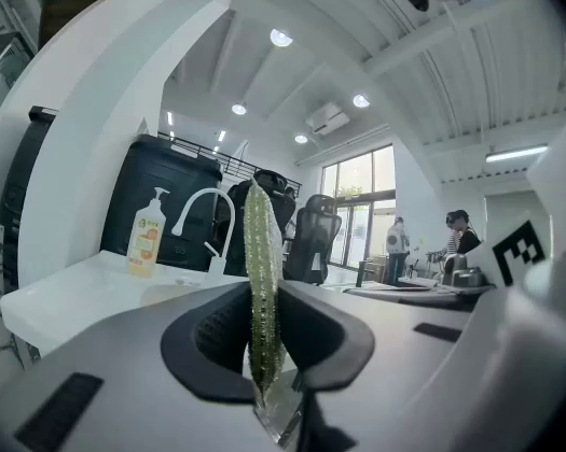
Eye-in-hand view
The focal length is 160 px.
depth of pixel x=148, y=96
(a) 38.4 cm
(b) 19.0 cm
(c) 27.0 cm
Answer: (a)
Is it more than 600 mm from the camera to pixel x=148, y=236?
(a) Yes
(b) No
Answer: (b)
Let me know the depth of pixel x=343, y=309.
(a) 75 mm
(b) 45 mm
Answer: (a)
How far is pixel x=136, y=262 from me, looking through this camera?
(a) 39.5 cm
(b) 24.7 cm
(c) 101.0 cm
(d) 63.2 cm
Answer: (a)
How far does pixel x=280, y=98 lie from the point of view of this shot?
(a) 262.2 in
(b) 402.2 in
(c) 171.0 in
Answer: (c)
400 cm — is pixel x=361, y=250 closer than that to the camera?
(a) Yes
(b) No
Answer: (b)
